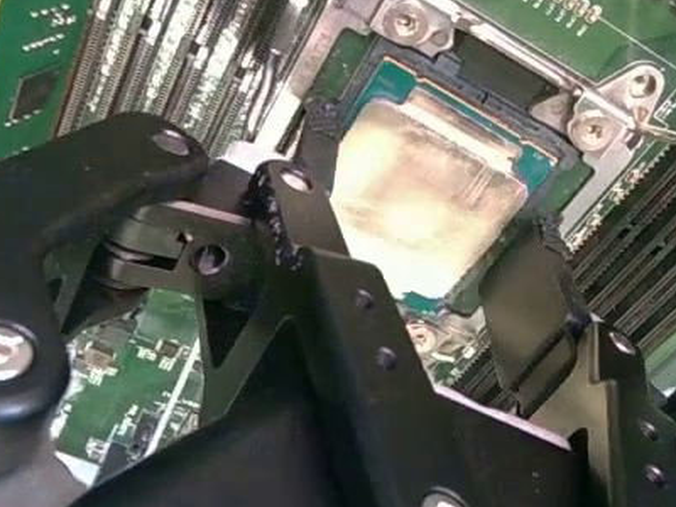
The depth of the point at <9, 288> is 2.7 inches.
The direct distance between the point at <362, 318> and the point at <9, 288> works out to 1.5 inches.
The distance of the point at <391, 477> from the point at <83, 237> is about 1.8 inches.
From where the picture was taken, the point at <240, 381> is about 3.9 inches away.
The distance from the camera to the point at <271, 441> comes out to 2.7 inches.
